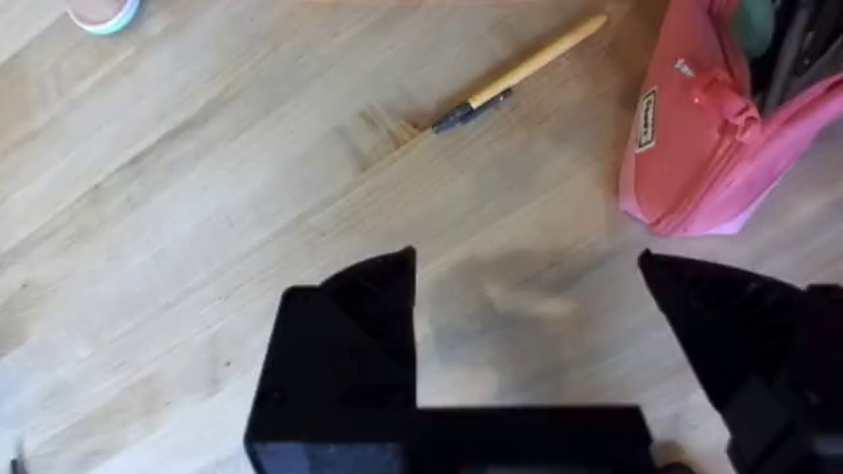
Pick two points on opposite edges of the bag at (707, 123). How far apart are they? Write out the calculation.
Physical size ~ 9.5 cm
Endpoints: (645, 79), (781, 177)
Size in pixels = sqrt((781 - 645)**2 + (177 - 79)**2) = 168 px
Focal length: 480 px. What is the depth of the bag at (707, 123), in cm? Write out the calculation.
Distance = focal length * physical size / size in pixels = 480 * 9.5 / 168 = 27.1 cm
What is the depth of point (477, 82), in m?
0.367
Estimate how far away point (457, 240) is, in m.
0.359
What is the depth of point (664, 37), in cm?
29.1
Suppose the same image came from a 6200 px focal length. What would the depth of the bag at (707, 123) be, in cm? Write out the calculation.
Distance = focal length * physical size / size in pixels = 6200 * 9.5 / 168 = 350.6 cm
